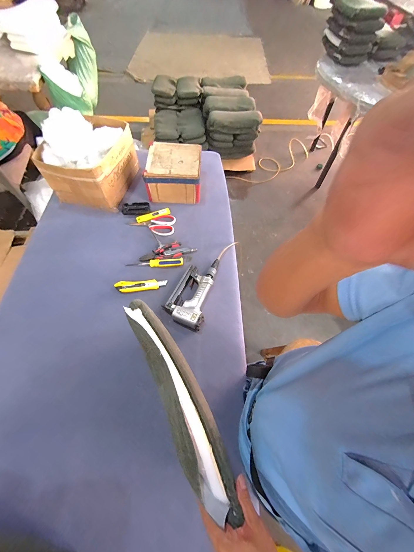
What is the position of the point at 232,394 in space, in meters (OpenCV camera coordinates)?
(0.070, 0.322, 0.610)

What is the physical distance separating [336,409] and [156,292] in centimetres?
58.3

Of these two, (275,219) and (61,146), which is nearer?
(61,146)

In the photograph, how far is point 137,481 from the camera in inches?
19.81

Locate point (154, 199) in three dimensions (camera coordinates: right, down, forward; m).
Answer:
(-0.219, -0.320, 0.936)

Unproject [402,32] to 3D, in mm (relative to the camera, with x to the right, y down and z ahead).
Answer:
(1349, -1683, 1548)

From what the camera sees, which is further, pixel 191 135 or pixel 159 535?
pixel 191 135

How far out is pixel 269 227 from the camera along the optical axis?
1.997m

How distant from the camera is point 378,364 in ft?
0.723

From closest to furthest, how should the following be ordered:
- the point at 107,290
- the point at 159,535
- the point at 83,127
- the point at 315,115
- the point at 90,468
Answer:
the point at 159,535 → the point at 90,468 → the point at 107,290 → the point at 83,127 → the point at 315,115

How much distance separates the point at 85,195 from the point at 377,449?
1.007 metres

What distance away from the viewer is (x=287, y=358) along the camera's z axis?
450mm

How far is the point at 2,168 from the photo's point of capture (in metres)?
1.418

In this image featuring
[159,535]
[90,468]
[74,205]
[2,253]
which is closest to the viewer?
[159,535]

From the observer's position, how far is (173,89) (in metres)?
2.138

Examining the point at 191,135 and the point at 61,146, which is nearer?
the point at 61,146

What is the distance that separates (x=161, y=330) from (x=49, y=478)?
0.431 metres

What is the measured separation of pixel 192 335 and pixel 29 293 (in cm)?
56.8

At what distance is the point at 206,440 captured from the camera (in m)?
0.388

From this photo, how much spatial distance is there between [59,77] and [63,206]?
149.5 cm

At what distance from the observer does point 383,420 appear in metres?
0.201

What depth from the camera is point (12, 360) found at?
2.138 feet

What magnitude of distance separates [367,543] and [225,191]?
1018 mm
